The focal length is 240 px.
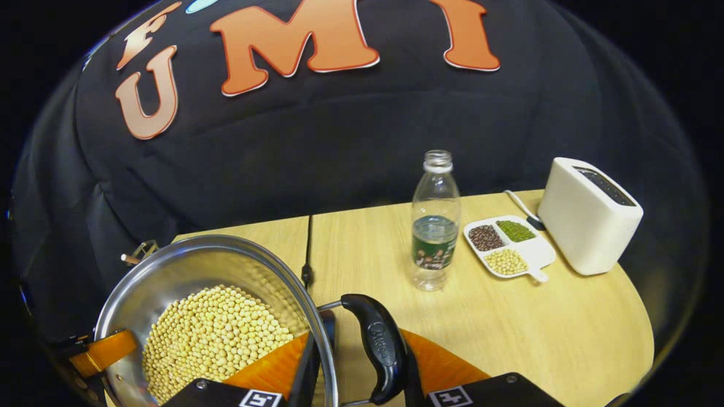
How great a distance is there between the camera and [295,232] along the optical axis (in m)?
0.49

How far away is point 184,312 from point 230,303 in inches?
2.39

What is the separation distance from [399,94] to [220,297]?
0.53 m

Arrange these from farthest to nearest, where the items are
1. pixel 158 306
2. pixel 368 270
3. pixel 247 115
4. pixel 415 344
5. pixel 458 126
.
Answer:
pixel 458 126 → pixel 247 115 → pixel 368 270 → pixel 158 306 → pixel 415 344

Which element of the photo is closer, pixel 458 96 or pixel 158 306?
pixel 158 306

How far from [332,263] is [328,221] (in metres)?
0.14

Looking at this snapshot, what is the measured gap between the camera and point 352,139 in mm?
525

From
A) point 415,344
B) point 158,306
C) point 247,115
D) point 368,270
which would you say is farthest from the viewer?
point 247,115

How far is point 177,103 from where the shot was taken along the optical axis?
1.325 feet

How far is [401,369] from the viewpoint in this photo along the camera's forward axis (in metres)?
0.09

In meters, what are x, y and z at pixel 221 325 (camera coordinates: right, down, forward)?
(-0.124, 0.119, 0.153)

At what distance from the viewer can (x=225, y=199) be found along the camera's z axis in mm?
576

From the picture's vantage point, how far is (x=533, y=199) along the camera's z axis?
1.638 feet

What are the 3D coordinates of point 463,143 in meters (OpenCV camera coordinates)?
(0.261, -0.181, 0.548)

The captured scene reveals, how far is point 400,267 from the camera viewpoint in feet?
1.25

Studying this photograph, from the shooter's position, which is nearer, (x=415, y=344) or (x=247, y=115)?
(x=415, y=344)

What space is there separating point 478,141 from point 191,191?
808 millimetres

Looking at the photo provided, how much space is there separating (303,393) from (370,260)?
1.111 ft

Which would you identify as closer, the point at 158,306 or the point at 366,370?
the point at 158,306

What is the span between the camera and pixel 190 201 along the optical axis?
56.9 cm

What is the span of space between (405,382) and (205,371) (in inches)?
6.74

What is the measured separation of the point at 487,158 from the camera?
0.57 meters

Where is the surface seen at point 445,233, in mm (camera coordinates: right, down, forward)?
(99, 38, 262)
